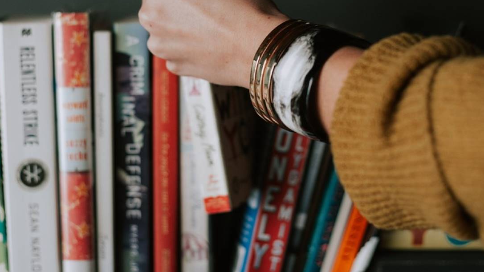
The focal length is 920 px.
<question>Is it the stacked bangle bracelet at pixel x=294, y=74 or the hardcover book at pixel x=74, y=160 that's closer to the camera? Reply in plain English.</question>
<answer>It's the stacked bangle bracelet.</answer>
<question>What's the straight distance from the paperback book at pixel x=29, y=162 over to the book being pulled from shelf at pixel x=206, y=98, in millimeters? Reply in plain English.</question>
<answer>It comes to 158 millimetres.</answer>
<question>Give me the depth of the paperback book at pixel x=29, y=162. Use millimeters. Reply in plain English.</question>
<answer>About 753 millimetres from the camera.</answer>
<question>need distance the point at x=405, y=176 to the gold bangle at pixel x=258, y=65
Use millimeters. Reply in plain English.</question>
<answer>128 millimetres or so.</answer>
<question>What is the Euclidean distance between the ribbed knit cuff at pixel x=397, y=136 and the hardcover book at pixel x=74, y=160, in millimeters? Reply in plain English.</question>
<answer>Approximately 327 millimetres.</answer>
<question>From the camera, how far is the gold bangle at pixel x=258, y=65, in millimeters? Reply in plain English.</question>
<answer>Maybe 598 millimetres.</answer>
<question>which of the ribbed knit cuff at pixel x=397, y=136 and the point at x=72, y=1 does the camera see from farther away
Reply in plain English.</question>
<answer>It would be the point at x=72, y=1.</answer>
